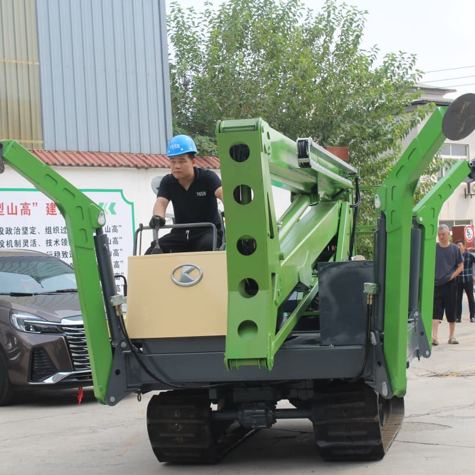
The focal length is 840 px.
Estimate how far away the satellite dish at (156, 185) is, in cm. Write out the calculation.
Edges: (160, 175), (154, 194)
True size ≈ 17.5 cm
Size in pixels = √((160 − 154)² + (194 − 175)²) = 20 px
Depth = focal length × true size ÷ size in pixels = 840 × 17.5 ÷ 20 = 735.0 cm
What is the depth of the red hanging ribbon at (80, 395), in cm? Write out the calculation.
Edges: (81, 387), (79, 404)
True size ≈ 19.3 cm
Size in pixels = √((81 − 79)² + (404 − 387)²) = 17 px
Depth = focal length × true size ÷ size in pixels = 840 × 19.3 ÷ 17 = 953.6 cm
